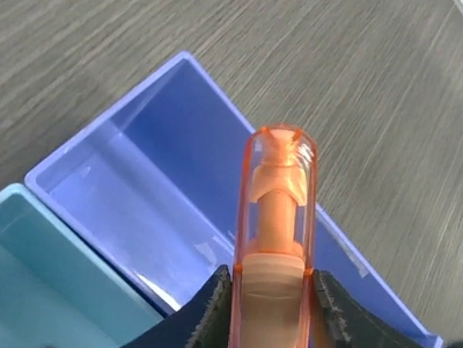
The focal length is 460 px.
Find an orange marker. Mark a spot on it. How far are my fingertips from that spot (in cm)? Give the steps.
Where the fingertips would meet: pixel (274, 274), depth ≈ 14.9 cm
Orange marker: pixel (274, 245), depth ≈ 13.4 cm
Ahead = object depth - fingertip depth = 13.4 - 14.9 = -1.5 cm
Right of the fingertips ≈ 0.0 cm
Down from the fingertips ≈ -1.0 cm
Distance = √(ahead² + right² + down²) = √((-1.5)² + 0.0² + (-1.0)²) = 1.8 cm
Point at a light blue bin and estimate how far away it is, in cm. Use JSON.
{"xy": [9, 280], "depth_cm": 17.2}
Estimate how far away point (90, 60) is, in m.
0.21
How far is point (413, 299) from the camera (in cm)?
31.7
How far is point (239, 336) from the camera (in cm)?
14.4
